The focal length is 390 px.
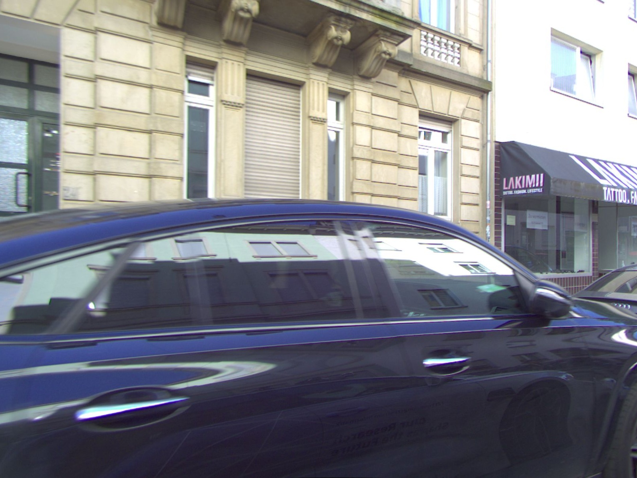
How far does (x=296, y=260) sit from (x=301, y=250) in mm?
48

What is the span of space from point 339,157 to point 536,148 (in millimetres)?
4693

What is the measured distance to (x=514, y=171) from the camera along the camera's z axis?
27.0 ft

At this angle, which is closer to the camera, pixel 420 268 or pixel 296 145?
pixel 420 268

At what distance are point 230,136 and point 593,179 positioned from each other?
25.5 feet

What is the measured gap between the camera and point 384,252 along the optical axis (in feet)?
5.39

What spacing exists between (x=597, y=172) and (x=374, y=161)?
5877mm

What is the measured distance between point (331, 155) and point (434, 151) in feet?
7.97

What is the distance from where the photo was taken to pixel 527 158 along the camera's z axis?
312 inches

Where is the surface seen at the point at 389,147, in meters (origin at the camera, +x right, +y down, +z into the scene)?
(1.30, -1.59, 7.10)

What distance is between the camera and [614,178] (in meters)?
9.09

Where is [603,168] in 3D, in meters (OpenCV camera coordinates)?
(7.00, -1.66, 9.31)

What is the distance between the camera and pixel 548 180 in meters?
7.59

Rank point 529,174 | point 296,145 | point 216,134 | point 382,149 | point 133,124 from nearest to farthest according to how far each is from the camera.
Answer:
point 133,124, point 216,134, point 296,145, point 382,149, point 529,174

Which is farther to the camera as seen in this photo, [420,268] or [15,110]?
[15,110]

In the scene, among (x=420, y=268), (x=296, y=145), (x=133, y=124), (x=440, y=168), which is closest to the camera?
(x=420, y=268)

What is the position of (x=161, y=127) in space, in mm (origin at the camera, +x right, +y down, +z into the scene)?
(-2091, -1427, 5351)

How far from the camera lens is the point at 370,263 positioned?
1553 mm

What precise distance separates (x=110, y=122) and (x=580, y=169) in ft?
30.0

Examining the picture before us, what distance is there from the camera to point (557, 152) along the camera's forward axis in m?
8.83

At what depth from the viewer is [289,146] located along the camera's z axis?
21.1 feet

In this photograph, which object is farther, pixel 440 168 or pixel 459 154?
pixel 440 168

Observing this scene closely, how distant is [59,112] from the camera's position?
4990mm
